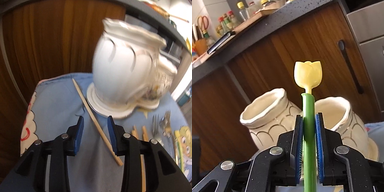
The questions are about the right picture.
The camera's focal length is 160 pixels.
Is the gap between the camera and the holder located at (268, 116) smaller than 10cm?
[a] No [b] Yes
a
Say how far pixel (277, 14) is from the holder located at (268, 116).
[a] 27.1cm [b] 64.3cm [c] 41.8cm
a
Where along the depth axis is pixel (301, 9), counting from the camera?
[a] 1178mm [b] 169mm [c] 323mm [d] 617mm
c
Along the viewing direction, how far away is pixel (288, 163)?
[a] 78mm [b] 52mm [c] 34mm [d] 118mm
a
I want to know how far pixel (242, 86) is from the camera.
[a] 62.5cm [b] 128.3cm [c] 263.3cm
a
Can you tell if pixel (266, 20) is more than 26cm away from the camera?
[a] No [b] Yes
b
